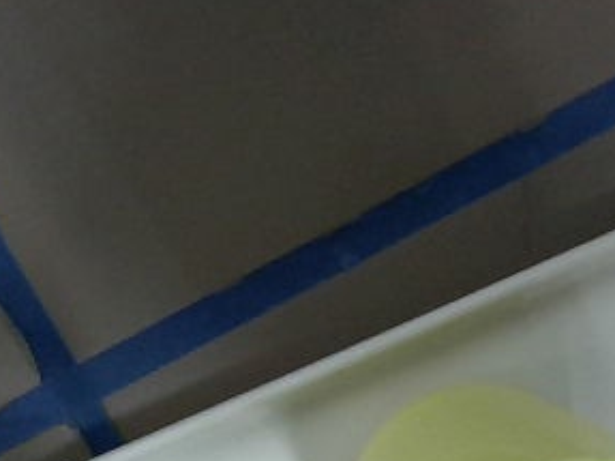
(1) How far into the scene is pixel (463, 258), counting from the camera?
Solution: 0.230 m
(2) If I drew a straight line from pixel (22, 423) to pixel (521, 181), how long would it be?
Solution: 0.128 m
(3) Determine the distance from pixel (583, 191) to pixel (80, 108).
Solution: 0.115 m
